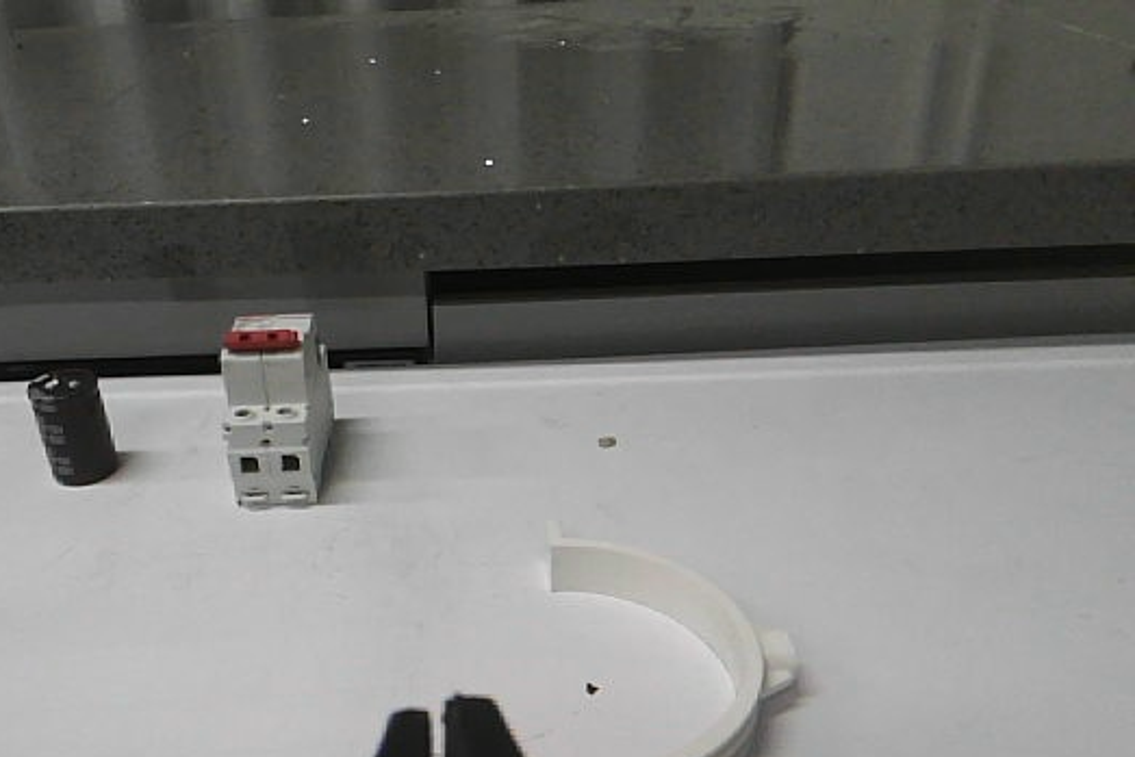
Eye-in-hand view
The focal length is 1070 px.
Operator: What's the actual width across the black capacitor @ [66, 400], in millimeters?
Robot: It measures about 28 millimeters.
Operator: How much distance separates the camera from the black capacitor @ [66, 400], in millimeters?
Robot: The black capacitor @ [66, 400] sits about 466 millimeters away.
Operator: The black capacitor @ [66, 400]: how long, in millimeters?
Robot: Estimated 50 millimeters.
